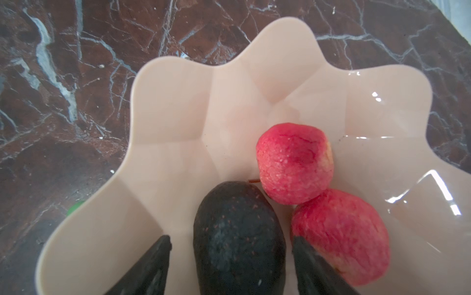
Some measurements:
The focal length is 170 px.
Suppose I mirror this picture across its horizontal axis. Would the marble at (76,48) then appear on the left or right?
Left.
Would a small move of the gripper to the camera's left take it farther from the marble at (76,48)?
No.
